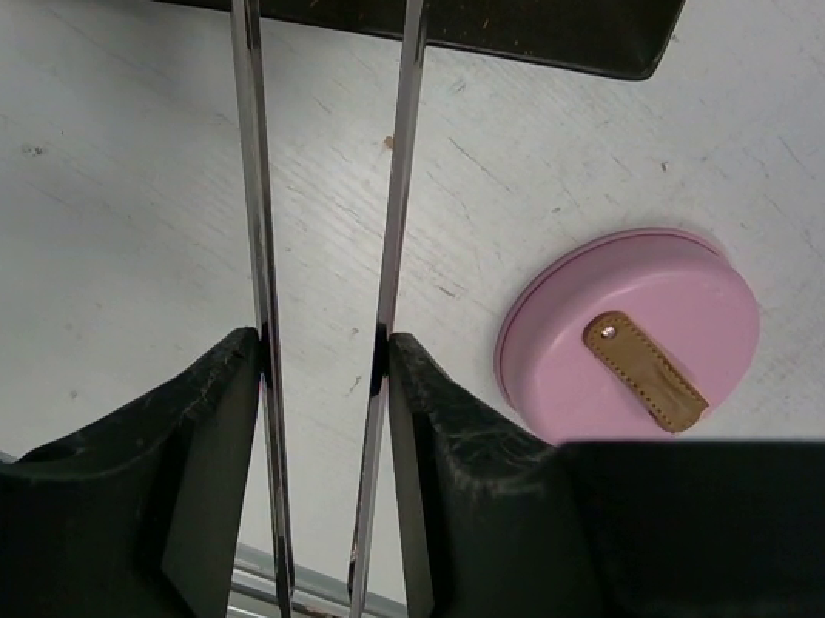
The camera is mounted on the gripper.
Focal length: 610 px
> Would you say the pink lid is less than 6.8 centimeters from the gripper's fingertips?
No.
